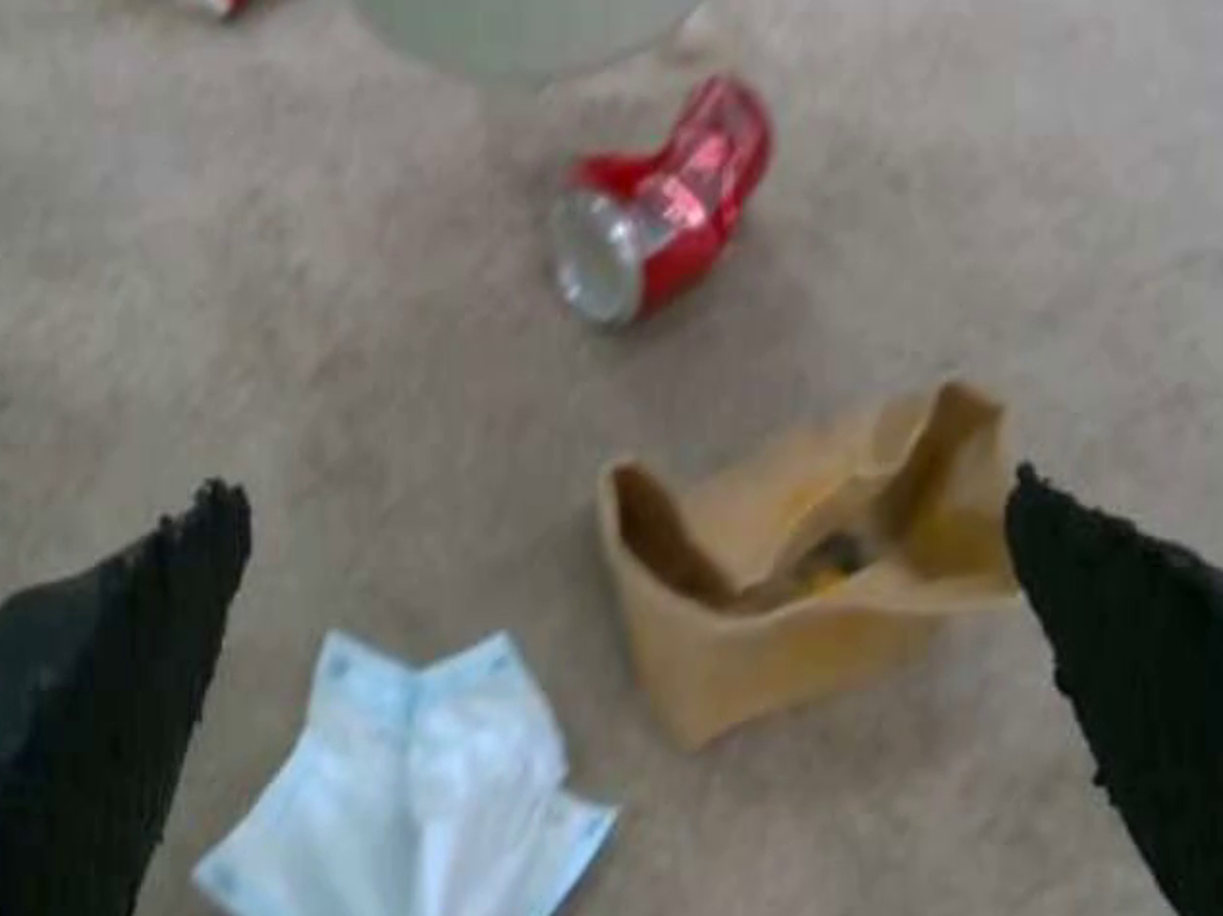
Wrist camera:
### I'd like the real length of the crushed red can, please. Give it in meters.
0.134

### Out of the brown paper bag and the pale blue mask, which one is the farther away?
brown paper bag

